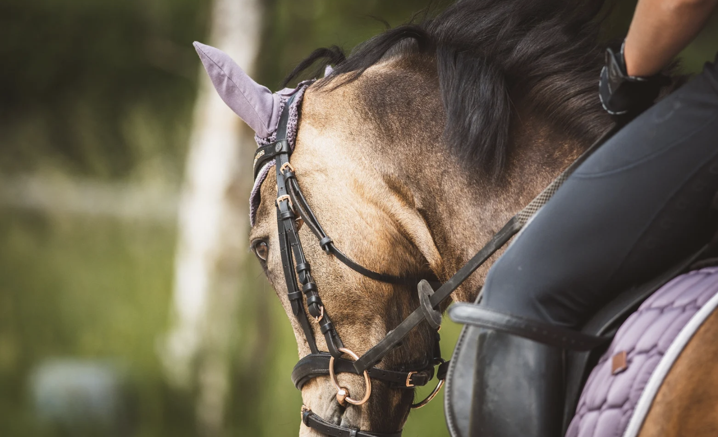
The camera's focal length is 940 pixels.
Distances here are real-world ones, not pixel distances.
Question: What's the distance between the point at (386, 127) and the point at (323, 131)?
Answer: roughly 0.09 metres

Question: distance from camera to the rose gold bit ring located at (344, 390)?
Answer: roughly 1.21 metres

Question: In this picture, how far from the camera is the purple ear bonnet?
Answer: roughly 1.24 metres

